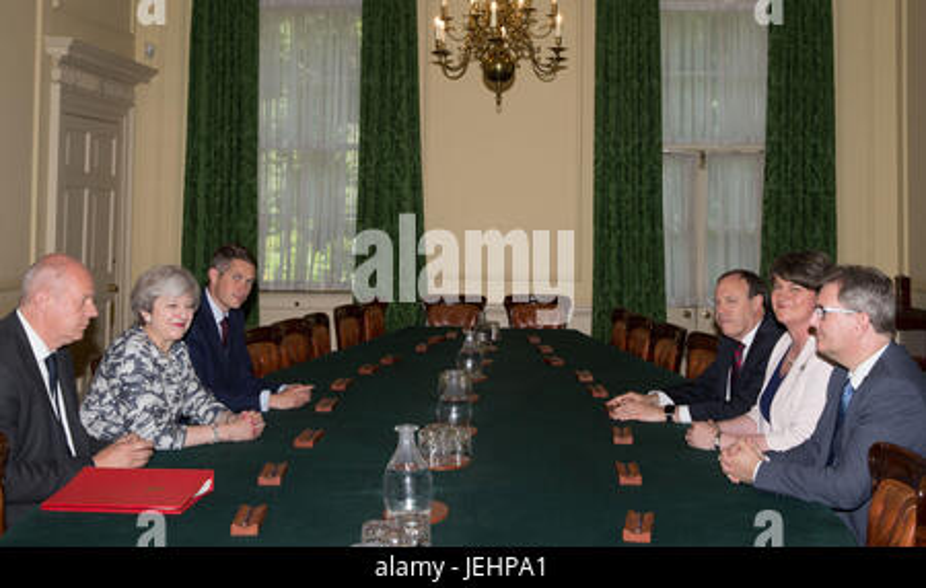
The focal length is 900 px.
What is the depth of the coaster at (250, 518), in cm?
204.5
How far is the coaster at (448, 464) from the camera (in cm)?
260.5
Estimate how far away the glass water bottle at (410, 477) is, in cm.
209.0
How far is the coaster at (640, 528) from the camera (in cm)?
203.1
